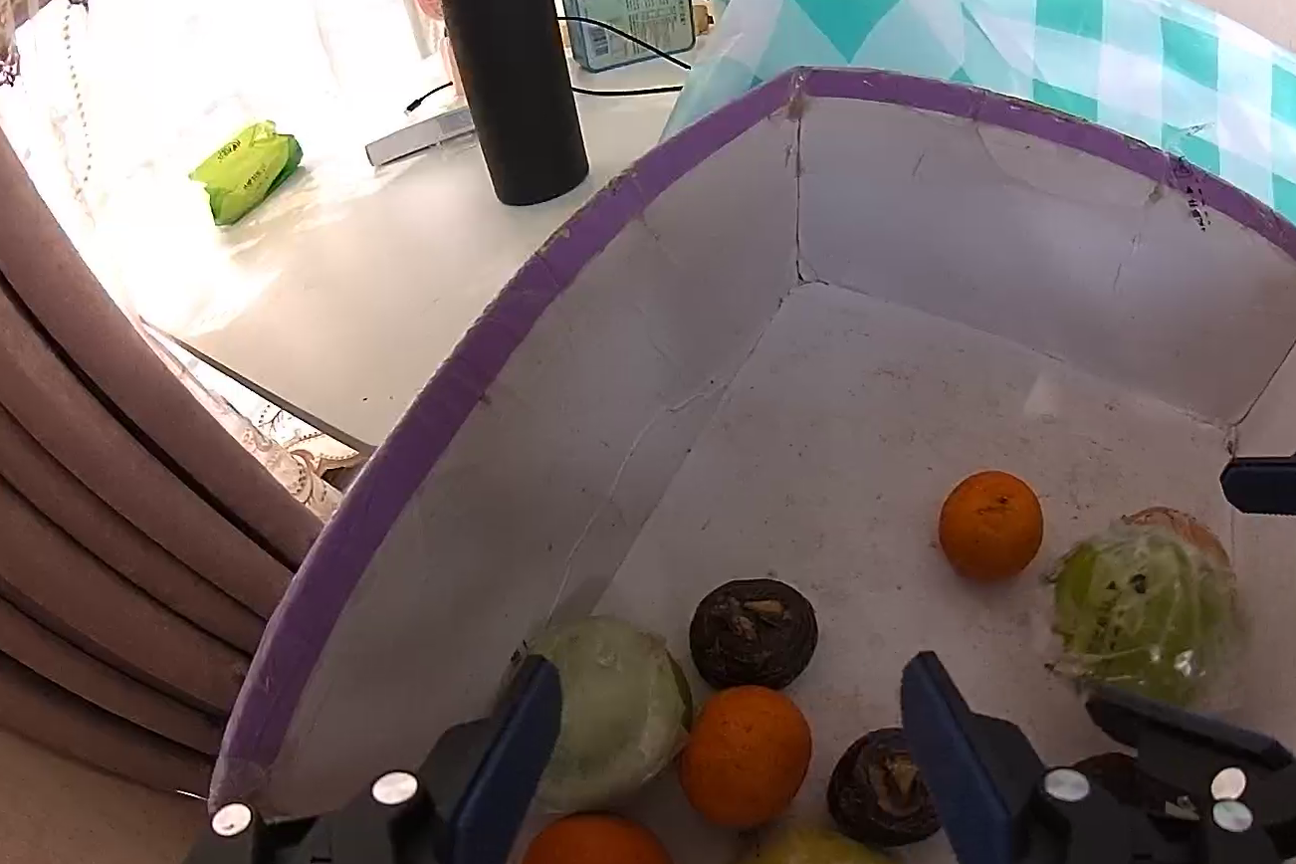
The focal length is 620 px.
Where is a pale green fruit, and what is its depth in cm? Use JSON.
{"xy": [611, 723], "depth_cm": 16.6}
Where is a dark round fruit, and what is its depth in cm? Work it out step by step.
Location: (754, 634)
Opposite edges: (689, 634), (818, 634)
Size in pixels = 818 - 689 = 129 px
Physical size: about 4.2 cm
Depth = focal length * physical size / size in pixels = 620 * 4.2 / 129 = 20.2 cm
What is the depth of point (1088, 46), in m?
0.325
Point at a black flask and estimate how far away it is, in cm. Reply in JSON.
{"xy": [512, 46], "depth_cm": 25.7}
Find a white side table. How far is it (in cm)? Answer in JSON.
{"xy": [336, 254], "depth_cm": 35.1}
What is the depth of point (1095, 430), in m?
0.243
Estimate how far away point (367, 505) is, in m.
0.115
